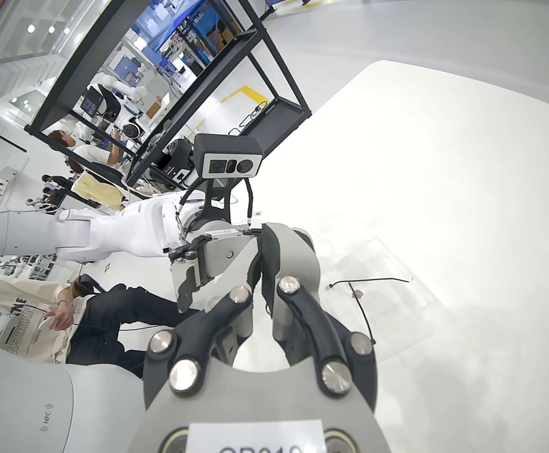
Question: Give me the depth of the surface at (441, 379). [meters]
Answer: That's 0.193 meters.

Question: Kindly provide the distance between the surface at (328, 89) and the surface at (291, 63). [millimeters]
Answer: Around 1034 millimeters, point to point.

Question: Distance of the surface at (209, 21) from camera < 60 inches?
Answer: No

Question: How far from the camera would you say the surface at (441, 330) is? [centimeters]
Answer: Close to 21.0 centimeters.

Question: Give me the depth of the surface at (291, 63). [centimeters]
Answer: The surface at (291, 63) sits about 224.1 centimeters away.

